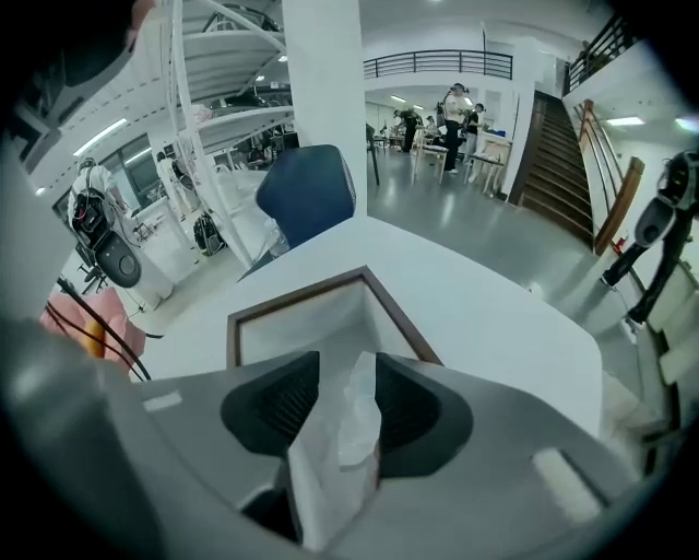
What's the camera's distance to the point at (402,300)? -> 21.6 cm
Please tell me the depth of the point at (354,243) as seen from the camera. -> 31.1 cm
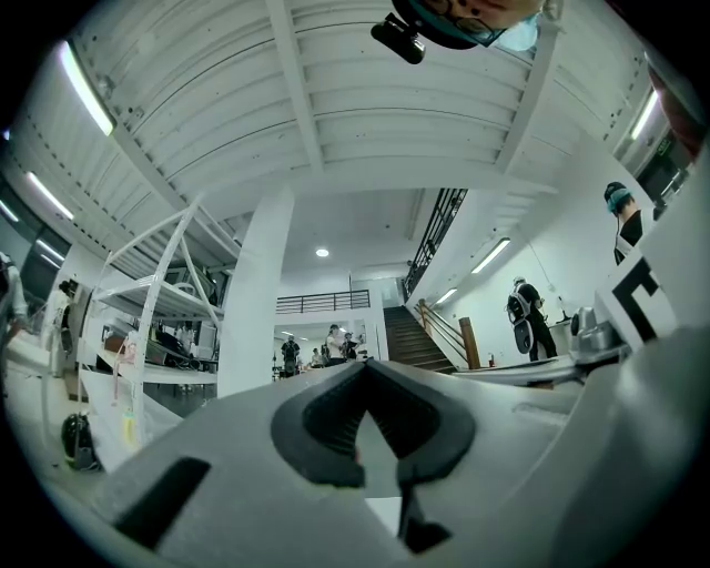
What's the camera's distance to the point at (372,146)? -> 137.7 cm
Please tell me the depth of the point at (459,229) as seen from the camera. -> 253.9 cm
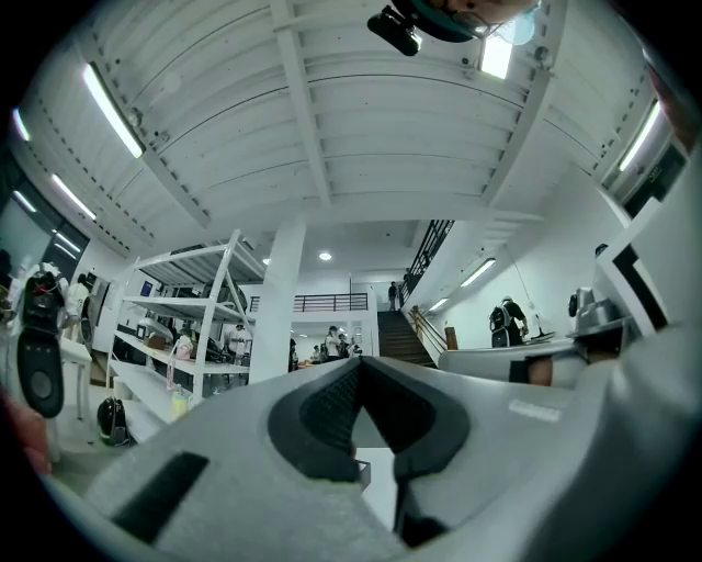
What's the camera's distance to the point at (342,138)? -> 128.5 cm
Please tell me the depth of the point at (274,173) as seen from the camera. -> 156.4 cm
